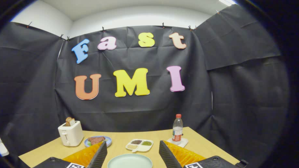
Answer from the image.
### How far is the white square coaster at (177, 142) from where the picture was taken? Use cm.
Approximately 51.7 cm.

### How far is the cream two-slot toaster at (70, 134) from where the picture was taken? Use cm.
Approximately 41.4 cm.

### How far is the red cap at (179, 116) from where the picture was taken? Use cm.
Approximately 56.5 cm.

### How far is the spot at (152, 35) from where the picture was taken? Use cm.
Approximately 118.1 cm.

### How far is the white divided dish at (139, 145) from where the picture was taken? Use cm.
Approximately 54.0 cm.

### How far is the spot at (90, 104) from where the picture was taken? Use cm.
Approximately 92.8 cm.

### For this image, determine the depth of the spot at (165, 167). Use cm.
Its depth is about 30.4 cm.

